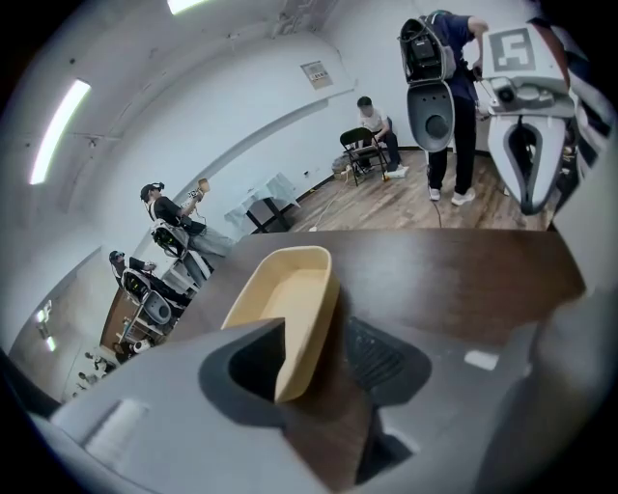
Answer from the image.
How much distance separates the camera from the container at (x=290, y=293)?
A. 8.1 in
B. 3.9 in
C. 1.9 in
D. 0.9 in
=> A
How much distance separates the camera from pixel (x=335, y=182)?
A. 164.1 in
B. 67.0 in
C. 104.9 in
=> C
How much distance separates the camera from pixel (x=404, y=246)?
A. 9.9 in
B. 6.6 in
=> B
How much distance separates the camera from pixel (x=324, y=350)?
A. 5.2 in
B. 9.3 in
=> A
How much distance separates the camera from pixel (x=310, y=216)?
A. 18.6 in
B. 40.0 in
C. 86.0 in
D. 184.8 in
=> C
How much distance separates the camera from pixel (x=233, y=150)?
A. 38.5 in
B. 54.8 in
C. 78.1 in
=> C
